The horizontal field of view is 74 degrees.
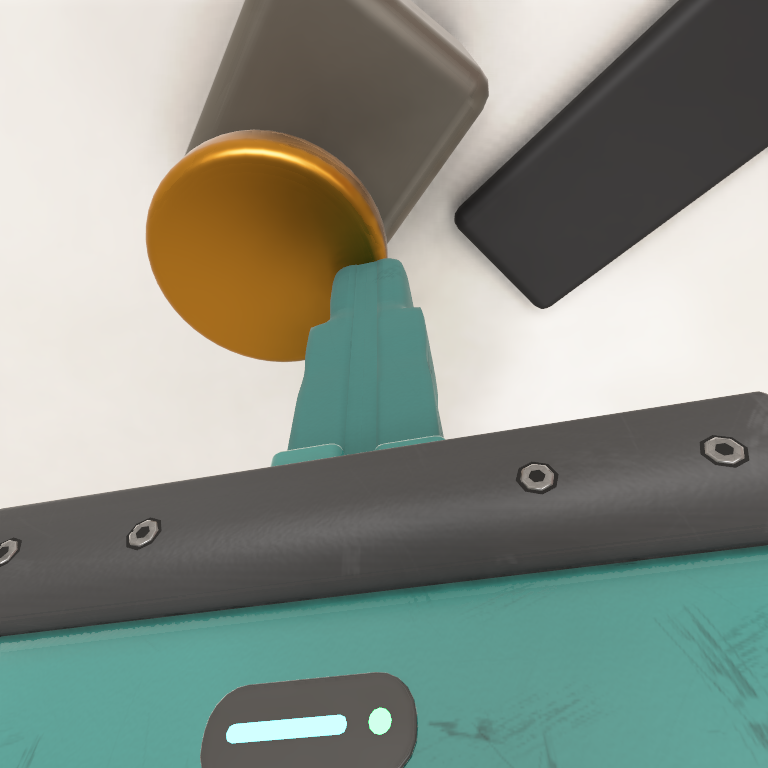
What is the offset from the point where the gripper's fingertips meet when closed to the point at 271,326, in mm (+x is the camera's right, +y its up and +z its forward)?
(-33, -9, 8)

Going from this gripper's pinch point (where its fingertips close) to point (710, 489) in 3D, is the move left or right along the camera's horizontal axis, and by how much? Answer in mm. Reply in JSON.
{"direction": "right", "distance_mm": 37}

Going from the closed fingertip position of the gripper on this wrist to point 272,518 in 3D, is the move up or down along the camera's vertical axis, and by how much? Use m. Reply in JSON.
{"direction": "down", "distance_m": 0.044}

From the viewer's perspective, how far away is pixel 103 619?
5.9 cm

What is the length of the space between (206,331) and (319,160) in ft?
0.21

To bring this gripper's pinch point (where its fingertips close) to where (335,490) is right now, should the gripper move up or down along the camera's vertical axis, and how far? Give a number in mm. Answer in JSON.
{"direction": "down", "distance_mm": 41}

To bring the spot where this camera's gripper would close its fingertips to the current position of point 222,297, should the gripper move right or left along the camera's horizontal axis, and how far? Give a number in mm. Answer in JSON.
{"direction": "left", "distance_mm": 46}

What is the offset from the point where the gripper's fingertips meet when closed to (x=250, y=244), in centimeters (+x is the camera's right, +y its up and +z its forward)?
(-3.5, 1.2, -0.9)

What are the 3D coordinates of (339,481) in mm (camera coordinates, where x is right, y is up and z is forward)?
(-6, -13, 66)

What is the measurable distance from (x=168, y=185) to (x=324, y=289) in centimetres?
4.9

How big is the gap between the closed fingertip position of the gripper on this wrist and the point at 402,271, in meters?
0.02

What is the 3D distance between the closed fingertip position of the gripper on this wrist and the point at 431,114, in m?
0.08

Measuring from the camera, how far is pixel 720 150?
0.26 m

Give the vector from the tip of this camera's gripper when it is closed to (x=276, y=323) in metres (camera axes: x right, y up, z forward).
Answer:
(-0.031, -0.008, 0.008)

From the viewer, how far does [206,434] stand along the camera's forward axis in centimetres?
42.6

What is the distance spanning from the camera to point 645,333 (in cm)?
35.4

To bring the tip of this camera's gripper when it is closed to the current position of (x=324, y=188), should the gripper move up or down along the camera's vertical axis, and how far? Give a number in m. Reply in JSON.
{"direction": "up", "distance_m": 0.023}

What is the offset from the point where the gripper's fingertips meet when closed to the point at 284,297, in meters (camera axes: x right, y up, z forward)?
(-0.027, -0.001, 0.002)

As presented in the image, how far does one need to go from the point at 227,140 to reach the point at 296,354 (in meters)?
0.07

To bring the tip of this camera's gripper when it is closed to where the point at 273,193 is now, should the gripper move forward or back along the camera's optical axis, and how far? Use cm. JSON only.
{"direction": "back", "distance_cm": 1.8}
